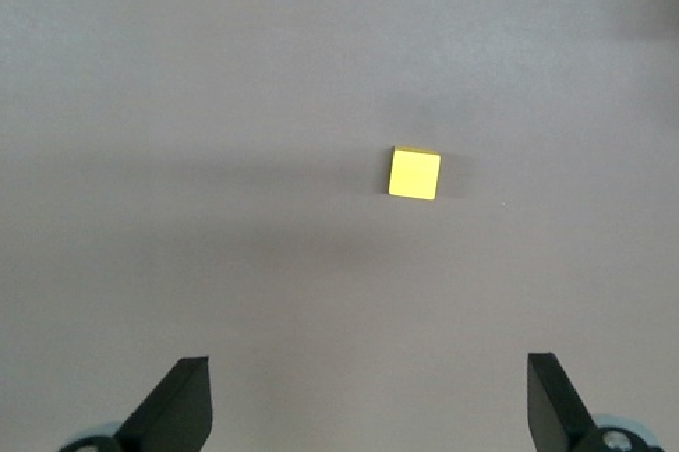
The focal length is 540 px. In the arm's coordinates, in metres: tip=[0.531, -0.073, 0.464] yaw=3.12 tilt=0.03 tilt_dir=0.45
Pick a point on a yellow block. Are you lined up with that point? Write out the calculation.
Yellow block: at (416, 166)
Going straight down, the gripper lands at: (400, 173)
Offset right in the image ≈ 0.017 m
Offset up in the image ≈ 0.007 m
Image right, in the arm's axes = (cos(yaw), sin(yaw)) = (cos(3.12), sin(3.12)) = (-1.000, 0.022)
Image up, in the arm's axes = (-sin(yaw), cos(yaw)) = (-0.022, -1.000)
Move = offset right × image right + offset up × image up = 0.017 × (-1.000, 0.022) + 0.007 × (-0.022, -1.000) = (-0.017, -0.007) m
Goal = tip + move = (0.531, -0.073) + (-0.017, -0.007) = (0.514, -0.080) m
Distance to move = √((-0.017)² + (-0.007)²) = 0.018 m
Lined up (within 0.02 m)? 0.018 < 0.02, so yes
